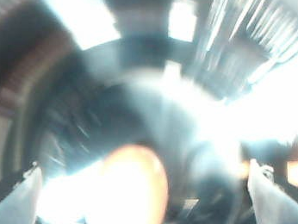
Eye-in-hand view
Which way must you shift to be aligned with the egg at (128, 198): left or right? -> left
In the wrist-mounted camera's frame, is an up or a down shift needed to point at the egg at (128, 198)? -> down
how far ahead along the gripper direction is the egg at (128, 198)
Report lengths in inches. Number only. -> 3.9
